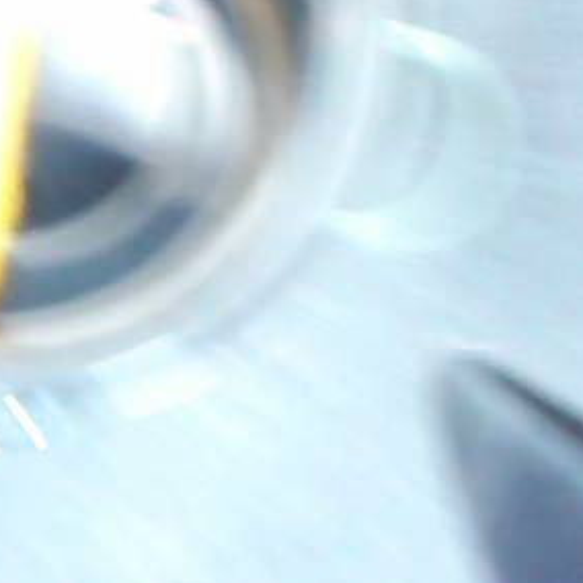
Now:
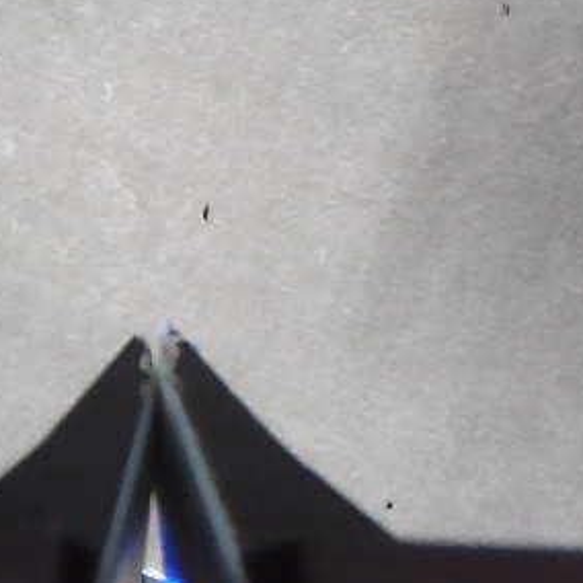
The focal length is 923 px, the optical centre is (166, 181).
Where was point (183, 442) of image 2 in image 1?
on the gripper
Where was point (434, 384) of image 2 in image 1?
out of view
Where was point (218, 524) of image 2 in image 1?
on the gripper
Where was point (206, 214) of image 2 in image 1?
out of view
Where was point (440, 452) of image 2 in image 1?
out of view
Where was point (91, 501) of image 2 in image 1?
on the gripper
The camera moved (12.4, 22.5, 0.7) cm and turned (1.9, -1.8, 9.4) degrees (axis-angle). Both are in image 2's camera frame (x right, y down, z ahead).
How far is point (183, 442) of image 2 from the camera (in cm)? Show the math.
Same point in image 1: it moves with the camera, so can't triangulate
Depth by eye ≈ 10.0 cm
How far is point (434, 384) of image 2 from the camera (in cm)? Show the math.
Same point in image 1: out of view, so can't triangulate
Depth by eye ≈ 34.8 cm
